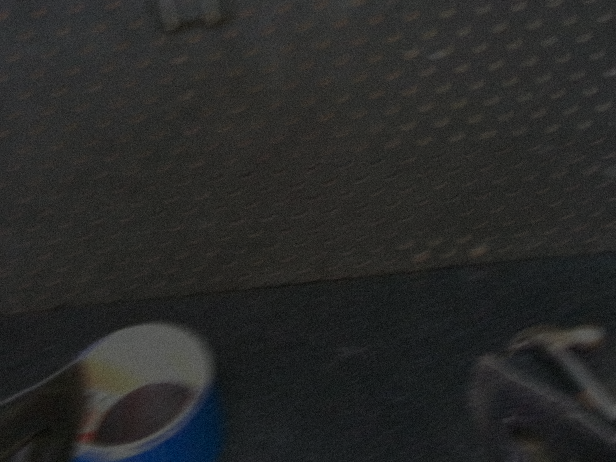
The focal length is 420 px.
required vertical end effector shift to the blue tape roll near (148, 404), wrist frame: 0.157 m down
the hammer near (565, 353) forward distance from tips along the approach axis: 0.130 m
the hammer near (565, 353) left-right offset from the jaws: 0.180 m to the right
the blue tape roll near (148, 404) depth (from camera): 0.278 m
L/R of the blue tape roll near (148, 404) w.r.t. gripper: Left
